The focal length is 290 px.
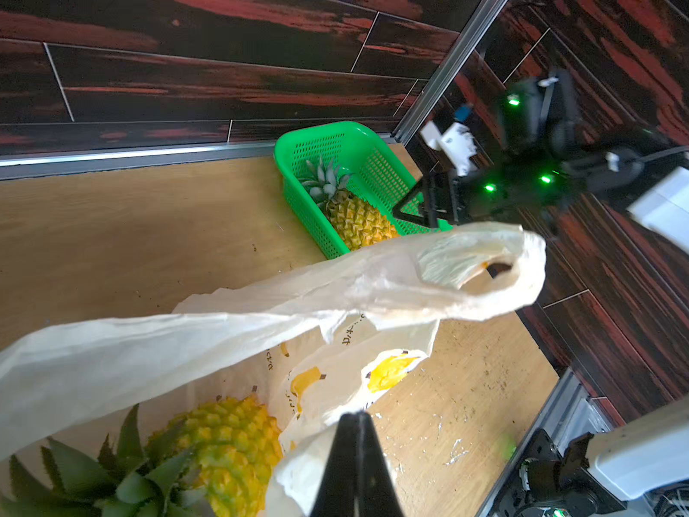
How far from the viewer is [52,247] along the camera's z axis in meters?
0.376

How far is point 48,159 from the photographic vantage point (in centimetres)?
42.0

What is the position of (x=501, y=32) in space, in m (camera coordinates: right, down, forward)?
(0.334, -0.448, 0.614)

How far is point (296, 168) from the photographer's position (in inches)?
20.99

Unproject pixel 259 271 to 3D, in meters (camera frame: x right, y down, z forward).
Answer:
(-0.138, 0.021, 0.480)

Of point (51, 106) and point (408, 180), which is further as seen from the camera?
point (408, 180)

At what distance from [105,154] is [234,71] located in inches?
9.13

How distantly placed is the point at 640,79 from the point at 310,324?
69.2 centimetres

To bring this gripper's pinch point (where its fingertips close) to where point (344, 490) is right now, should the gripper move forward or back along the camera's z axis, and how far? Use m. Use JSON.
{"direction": "back", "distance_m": 0.030}

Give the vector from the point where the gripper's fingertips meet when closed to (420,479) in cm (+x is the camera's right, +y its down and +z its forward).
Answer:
(11.4, 26.3, 34.0)

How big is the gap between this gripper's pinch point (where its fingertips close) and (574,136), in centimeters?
33.4

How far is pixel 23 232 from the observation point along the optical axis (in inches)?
14.64

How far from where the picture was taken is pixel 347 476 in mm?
68

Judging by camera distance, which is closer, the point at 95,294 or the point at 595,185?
the point at 595,185

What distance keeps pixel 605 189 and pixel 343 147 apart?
0.452 m

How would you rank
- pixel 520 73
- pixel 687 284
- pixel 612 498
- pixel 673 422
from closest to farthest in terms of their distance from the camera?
pixel 673 422 → pixel 612 498 → pixel 687 284 → pixel 520 73

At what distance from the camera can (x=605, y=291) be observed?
59.1 centimetres

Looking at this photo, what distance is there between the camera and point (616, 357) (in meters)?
0.604

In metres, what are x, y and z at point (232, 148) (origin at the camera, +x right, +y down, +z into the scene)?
(-0.218, -0.201, 0.573)

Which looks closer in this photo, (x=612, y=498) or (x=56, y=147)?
(x=612, y=498)

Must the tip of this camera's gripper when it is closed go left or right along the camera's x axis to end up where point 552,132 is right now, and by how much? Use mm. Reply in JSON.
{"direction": "right", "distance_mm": 203}

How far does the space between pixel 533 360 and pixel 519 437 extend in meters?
0.183

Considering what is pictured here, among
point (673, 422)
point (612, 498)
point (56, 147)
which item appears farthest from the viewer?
point (56, 147)

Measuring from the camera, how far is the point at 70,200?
1.347ft

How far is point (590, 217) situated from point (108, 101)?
84.6cm

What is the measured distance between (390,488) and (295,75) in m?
0.589

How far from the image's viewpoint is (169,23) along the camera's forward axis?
1.196 ft
